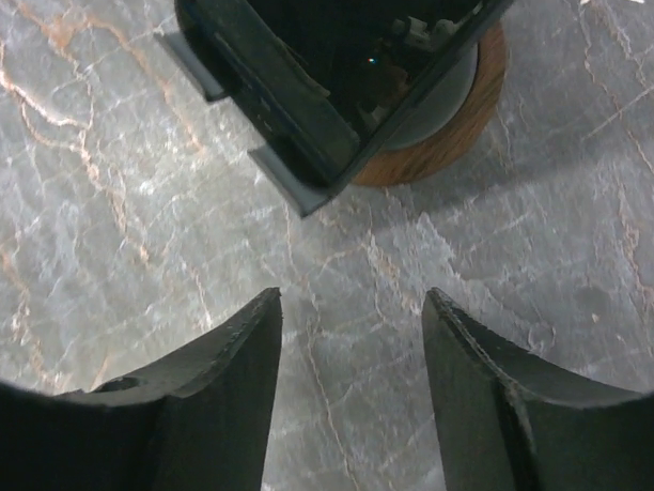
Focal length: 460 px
estimated 3D distance, the point at 596,188 to the point at 149,116: 17.1 centimeters.
camera depth of the point at 3,89: 17.8 centimeters.
distance camera to the point at 149,116: 17.6 centimeters.
depth at the point at 97,270: 17.8 centimeters.
camera-to-point at 529,184 distance: 16.9 centimeters.
